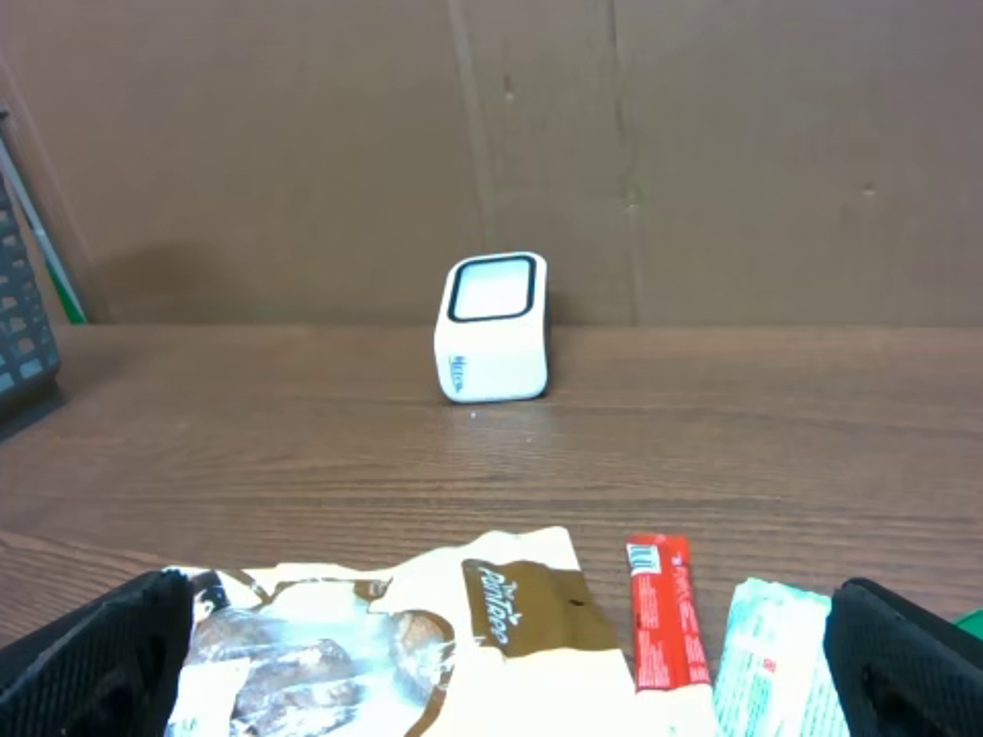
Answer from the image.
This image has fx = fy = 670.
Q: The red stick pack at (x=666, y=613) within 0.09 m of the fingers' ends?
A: No.
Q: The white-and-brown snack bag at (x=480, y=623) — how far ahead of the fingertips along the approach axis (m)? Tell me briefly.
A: 0.149 m along the approach axis.
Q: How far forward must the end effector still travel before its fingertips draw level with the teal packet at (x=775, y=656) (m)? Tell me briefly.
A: It's 0.118 m.
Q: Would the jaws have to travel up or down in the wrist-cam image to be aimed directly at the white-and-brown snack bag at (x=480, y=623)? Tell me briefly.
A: Down.
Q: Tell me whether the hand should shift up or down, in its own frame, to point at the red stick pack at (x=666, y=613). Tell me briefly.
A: Shift down.
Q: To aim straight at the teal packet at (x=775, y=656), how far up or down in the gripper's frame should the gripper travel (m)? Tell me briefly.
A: Go 0.141 m down.
